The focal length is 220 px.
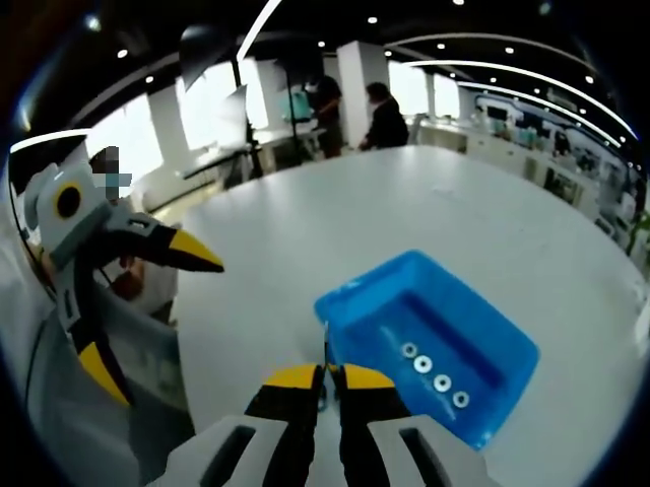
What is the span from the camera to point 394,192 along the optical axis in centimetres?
46.0

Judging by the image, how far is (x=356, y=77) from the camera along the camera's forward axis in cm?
258.2

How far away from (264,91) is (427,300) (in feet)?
14.062

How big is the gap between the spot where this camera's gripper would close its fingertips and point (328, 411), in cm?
6.8

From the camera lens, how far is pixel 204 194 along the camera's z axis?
10.219 ft

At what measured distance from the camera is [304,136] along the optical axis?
6.053 ft

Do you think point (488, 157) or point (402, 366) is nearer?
point (402, 366)

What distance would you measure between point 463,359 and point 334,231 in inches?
10.48

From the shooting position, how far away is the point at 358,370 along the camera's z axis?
9.0 cm

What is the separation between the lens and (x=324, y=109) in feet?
5.890

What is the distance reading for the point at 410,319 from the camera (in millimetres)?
205

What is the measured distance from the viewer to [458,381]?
0.143 meters

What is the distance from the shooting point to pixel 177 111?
239.5 centimetres

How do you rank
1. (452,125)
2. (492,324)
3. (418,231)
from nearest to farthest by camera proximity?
1. (492,324)
2. (418,231)
3. (452,125)

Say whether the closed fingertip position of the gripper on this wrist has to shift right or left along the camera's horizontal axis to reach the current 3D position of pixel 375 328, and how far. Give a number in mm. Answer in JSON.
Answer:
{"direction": "right", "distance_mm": 44}

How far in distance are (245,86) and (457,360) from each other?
0.857 metres

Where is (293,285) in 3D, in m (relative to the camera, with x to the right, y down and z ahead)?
(-0.043, 0.033, 0.267)

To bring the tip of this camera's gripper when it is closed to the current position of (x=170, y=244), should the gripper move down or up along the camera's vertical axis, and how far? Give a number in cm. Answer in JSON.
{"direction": "up", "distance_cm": 7.4}

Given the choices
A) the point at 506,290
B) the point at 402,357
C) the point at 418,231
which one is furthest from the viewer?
the point at 418,231

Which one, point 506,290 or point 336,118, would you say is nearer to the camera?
point 506,290

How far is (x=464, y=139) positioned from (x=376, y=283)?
10.247 ft

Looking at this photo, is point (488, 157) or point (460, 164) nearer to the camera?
point (460, 164)

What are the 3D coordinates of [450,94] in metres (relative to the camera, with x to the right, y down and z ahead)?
(3.002, -4.021, 3.448)

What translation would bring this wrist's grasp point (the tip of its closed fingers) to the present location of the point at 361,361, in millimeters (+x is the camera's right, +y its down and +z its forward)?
(26, 31, 53)

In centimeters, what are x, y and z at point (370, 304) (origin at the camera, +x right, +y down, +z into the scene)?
(4.2, 4.5, 20.8)

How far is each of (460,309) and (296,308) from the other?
0.571 feet

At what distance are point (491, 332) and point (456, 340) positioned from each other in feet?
0.130
